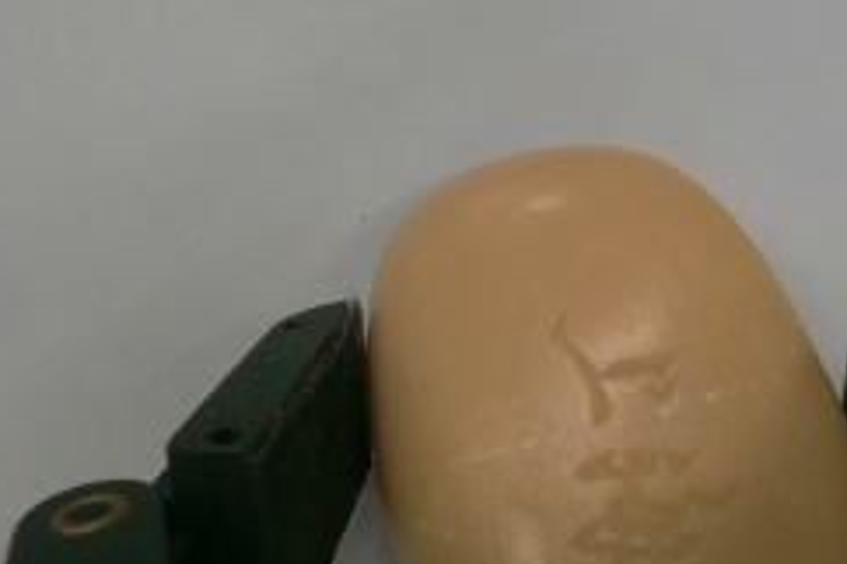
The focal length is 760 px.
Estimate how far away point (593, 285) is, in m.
0.086
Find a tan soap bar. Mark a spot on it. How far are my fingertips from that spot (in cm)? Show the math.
Where the fingertips would meet: at (590, 359), depth ≈ 11.4 cm
Tan soap bar: at (642, 530), depth ≈ 7.3 cm
Ahead = object depth - fingertip depth = 7.3 - 11.4 = -4.1 cm
Right of the fingertips ≈ 0.2 cm
Down from the fingertips ≈ 1.4 cm
Straight-line distance = √(ahead² + right² + down²) = √((-4.1)² + 0.2² + 1.4²) = 4.3 cm
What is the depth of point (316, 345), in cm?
8.3
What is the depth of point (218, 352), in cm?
11.6
